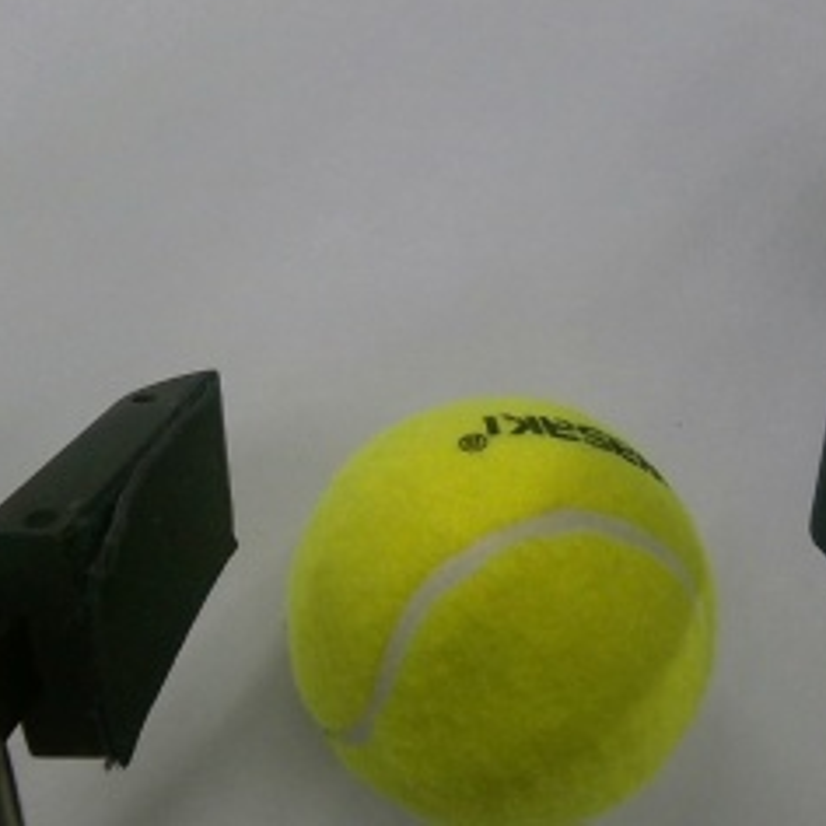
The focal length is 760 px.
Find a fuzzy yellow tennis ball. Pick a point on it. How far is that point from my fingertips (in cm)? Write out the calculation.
Where the fingertips would meet: at (512, 419), depth ≈ 11.2 cm
Fuzzy yellow tennis ball: at (502, 582), depth ≈ 9.4 cm
Ahead = object depth − fingertip depth = 9.4 − 11.2 = -1.8 cm
Right of the fingertips ≈ -0.3 cm
Down from the fingertips ≈ 2.0 cm
Straight-line distance = √(ahead² + right² + down²) = √((-1.8)² + (-0.3)² + 2.0²) = 2.7 cm
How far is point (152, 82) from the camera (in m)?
0.193
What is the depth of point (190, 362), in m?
0.166
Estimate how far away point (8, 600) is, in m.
0.067
